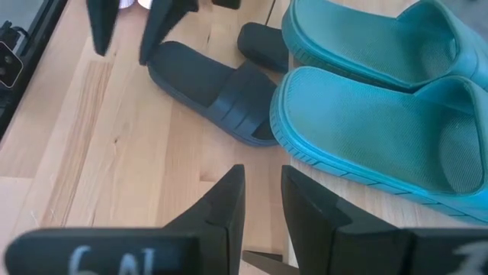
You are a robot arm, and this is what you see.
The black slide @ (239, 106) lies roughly 222mm from the fingertips.
